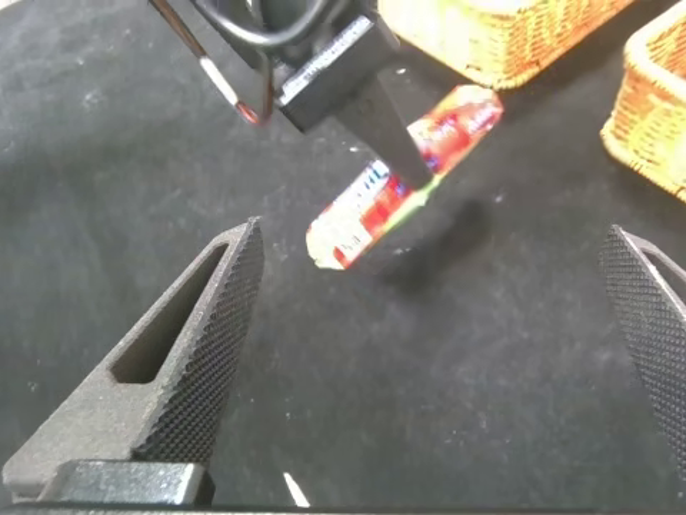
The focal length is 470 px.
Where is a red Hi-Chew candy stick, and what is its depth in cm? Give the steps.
Pixel: (376, 202)
Edge pixels: (315, 262), (492, 92)
Apparent size = √((492 − 315)² + (262 − 92)²) = 245 px
Actual size ≈ 13.3 cm
Distance from the camera = focal length × actual size ÷ apparent size = 470 × 13.3 ÷ 245 = 25.5 cm
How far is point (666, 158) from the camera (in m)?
0.276
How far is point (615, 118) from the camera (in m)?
0.301
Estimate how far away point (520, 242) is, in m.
0.286
